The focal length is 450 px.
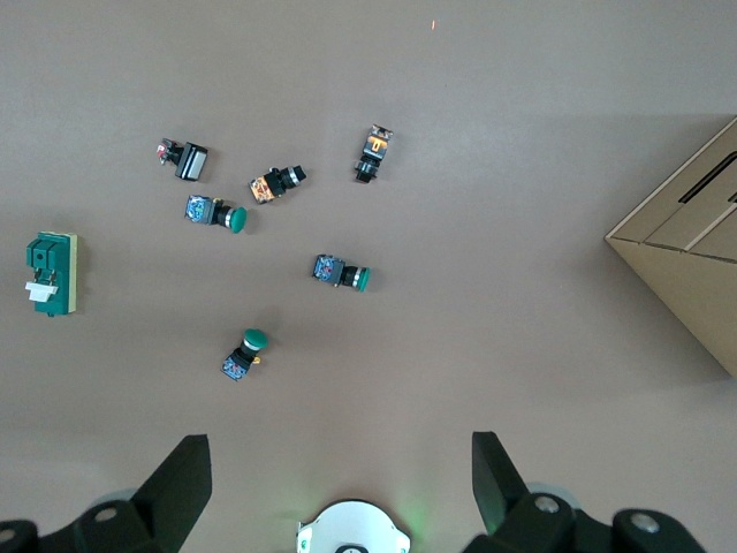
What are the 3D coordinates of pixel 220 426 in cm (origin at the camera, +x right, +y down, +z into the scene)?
(-24.7, 24.3, 72.7)

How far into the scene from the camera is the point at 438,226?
65.3cm

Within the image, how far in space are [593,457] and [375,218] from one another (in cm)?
52.4

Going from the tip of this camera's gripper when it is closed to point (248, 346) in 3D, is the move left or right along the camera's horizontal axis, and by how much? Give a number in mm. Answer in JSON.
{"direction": "left", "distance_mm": 172}

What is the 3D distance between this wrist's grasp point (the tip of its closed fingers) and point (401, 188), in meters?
0.519

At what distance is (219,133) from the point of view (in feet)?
2.083

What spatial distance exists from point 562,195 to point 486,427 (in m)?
0.379

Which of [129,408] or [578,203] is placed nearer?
[578,203]

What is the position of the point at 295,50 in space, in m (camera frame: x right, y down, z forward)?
(-0.105, -0.315, 0.611)

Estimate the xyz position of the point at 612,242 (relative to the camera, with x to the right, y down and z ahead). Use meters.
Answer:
(0.348, -0.052, 0.639)

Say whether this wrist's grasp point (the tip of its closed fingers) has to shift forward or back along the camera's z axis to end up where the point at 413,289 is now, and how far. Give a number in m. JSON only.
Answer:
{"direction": "forward", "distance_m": 0.509}

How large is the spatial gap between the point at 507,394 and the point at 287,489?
0.397 metres

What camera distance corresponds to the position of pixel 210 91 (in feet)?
2.049

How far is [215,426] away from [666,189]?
0.768 m

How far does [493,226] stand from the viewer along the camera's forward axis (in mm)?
651

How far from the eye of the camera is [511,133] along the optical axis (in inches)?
24.59

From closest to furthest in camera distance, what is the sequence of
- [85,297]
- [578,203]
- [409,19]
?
[409,19], [578,203], [85,297]

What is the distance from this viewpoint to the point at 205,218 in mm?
629

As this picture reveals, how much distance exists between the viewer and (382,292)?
26.56 inches

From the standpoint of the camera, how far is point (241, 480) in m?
0.745

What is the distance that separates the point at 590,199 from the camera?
0.640 meters

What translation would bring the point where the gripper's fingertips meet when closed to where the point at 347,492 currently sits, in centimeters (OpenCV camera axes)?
(-2.9, 29.9, 57.9)

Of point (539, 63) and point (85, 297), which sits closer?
point (539, 63)

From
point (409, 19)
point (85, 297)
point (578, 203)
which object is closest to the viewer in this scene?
point (409, 19)

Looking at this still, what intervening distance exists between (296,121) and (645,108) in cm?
48.8

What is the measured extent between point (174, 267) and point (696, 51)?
79.9 centimetres

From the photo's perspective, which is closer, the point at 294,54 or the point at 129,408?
the point at 294,54
